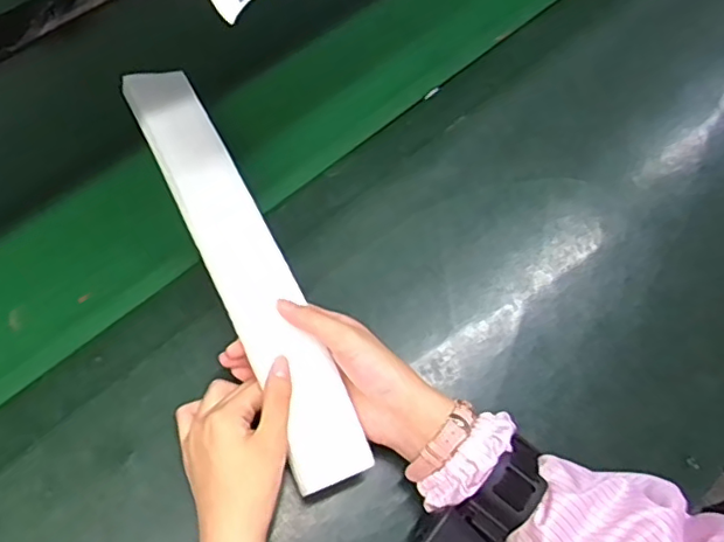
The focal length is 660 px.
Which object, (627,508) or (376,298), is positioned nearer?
(627,508)

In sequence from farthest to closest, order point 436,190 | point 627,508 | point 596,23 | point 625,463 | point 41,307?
point 596,23 > point 436,190 > point 41,307 > point 625,463 > point 627,508

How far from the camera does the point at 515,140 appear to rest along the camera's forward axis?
23.92 inches

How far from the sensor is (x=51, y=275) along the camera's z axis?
0.538 metres

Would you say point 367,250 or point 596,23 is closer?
point 367,250

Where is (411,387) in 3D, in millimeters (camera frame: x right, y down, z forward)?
(32, 76, 432)

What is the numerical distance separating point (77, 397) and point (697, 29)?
0.687 metres

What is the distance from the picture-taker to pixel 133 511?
0.447 meters

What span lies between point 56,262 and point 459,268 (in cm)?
33.2

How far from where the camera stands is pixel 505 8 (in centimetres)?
68.0

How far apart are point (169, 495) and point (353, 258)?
22.4 centimetres

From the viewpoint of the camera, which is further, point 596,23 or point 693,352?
point 596,23

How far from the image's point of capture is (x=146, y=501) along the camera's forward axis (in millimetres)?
449

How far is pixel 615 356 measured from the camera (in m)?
0.513

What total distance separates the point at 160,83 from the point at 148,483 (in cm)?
32.9

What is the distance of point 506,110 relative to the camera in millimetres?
628

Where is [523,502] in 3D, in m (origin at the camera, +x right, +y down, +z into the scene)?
(0.100, 0.143, 0.407)

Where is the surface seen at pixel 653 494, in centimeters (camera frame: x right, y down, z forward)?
(19.1, 14.7, 43.3)

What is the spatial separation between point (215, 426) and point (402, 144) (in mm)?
306

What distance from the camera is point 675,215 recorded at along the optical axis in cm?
57.7

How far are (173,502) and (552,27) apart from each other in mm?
575

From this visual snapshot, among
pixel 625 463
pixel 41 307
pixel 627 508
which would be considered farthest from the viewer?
pixel 41 307

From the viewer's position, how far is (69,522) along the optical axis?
443 millimetres
